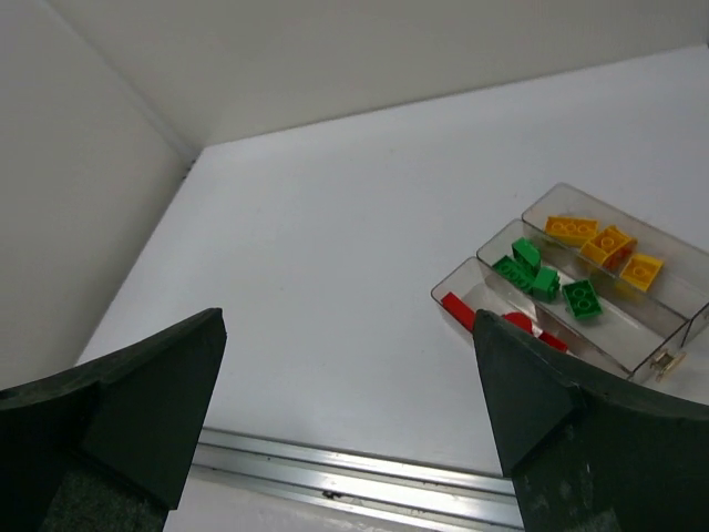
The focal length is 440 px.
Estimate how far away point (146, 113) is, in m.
1.094
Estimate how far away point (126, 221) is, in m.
1.027
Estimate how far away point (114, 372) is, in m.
0.088
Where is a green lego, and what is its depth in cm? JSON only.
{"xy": [579, 294], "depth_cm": 52.5}
